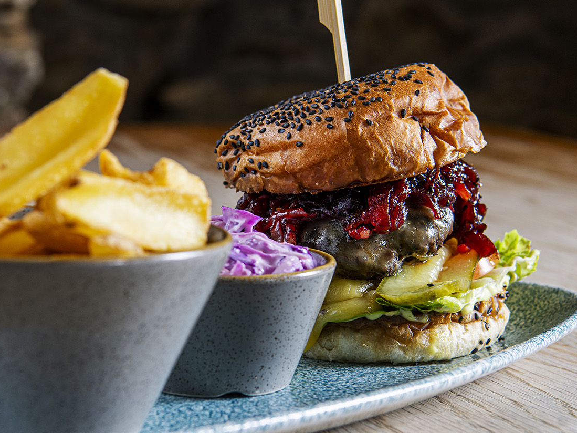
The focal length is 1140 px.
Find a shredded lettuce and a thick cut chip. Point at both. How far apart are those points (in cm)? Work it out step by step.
Shredded lettuce: at (487, 284), depth ≈ 49.8 cm
Thick cut chip: at (131, 212), depth ≈ 33.4 cm
Difference in the image plane ≈ 13.3 cm
Depth difference = 49.8 - 33.4 = 16.4 cm
Distance = √(difference in the image plane² + depth difference²) = √(13.3² + 16.4²) = 21.1 cm
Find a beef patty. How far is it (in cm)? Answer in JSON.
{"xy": [377, 245], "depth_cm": 48.5}
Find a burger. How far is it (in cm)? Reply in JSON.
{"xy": [383, 213], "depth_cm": 48.0}
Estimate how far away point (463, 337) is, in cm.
47.0
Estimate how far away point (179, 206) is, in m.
0.341
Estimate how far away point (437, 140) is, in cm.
48.6
